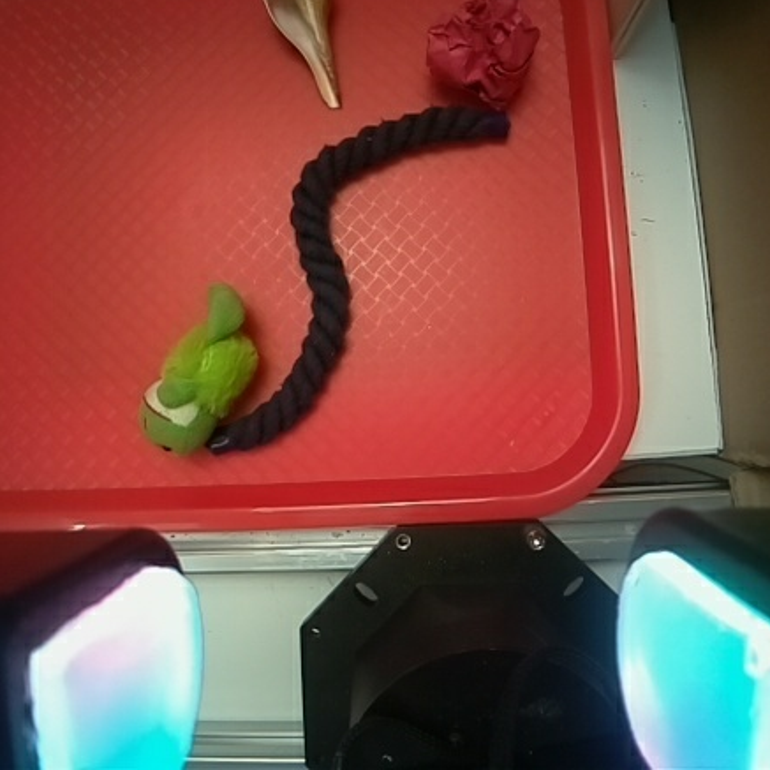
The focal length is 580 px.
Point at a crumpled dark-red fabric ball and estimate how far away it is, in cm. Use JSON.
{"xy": [485, 44], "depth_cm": 27.1}
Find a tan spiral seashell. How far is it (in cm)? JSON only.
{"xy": [303, 4], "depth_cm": 28.5}
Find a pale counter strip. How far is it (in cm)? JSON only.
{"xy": [670, 277], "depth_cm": 29.2}
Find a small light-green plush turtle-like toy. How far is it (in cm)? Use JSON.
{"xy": [199, 376], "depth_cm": 25.5}
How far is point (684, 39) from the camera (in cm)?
29.3
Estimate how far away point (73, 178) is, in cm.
29.8
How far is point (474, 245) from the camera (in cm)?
29.0
